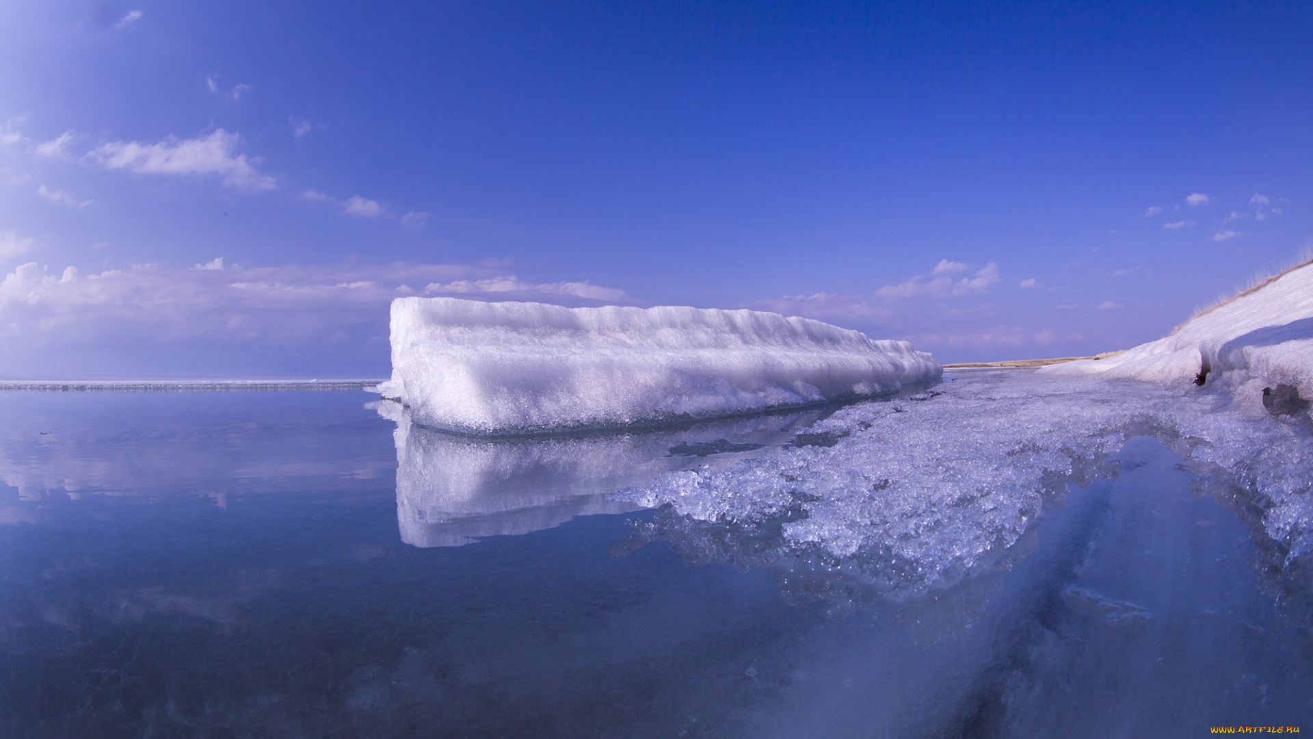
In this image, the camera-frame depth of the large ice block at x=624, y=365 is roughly 4.16 m.
